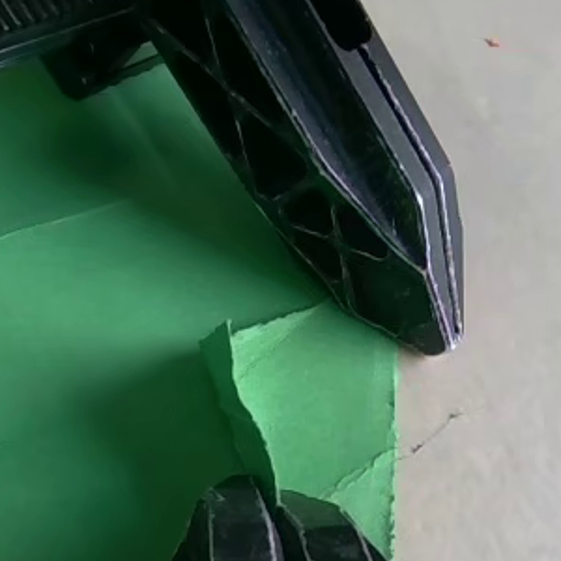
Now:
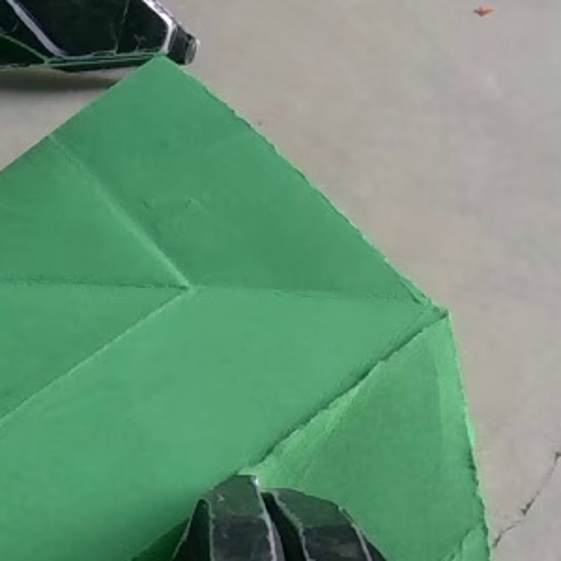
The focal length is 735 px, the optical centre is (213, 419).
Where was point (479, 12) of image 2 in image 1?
[489, 42]
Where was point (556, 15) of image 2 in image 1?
[547, 73]
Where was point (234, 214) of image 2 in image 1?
hidden
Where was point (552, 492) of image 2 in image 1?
[439, 443]
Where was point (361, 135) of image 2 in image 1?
hidden
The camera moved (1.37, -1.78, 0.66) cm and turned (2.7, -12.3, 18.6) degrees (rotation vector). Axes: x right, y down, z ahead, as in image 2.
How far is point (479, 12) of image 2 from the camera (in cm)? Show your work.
Match in image 1: (489, 42)
Lens distortion: too large to triangulate
Depth by eye ≈ 16.9 cm
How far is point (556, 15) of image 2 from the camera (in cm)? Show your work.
Match in image 1: (547, 73)
Lens distortion: too large to triangulate
Depth by eye ≈ 16.6 cm
